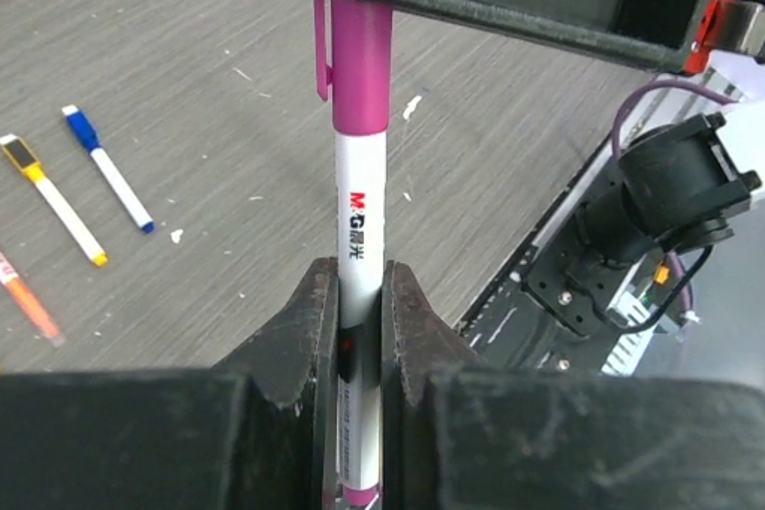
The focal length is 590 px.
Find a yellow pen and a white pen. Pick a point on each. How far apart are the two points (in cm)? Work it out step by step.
Yellow pen: at (20, 153), depth ≈ 39.6 cm
White pen: at (83, 129), depth ≈ 41.4 cm
Offset in the image plane ≈ 3.9 cm
Depth offset = 41.4 − 39.6 = 1.8 cm
Distance = √(offset in the image plane² + depth offset²) = √(3.9² + 1.8²) = 4.3 cm
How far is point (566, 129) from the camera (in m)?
0.573
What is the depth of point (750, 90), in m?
0.667
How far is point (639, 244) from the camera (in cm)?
46.1
